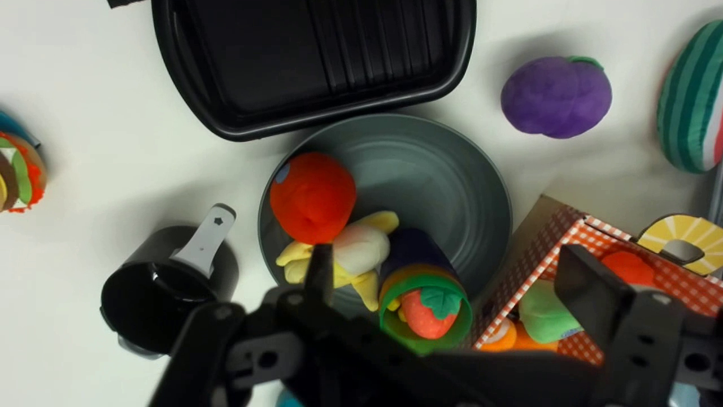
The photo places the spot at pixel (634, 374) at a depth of 80 millimeters.
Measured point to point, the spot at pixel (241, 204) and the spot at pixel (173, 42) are 166 millimeters apart.
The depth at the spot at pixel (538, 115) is 335 millimeters.
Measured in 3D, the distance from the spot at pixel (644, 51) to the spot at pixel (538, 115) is 129 millimeters.
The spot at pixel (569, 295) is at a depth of 148 millimeters.
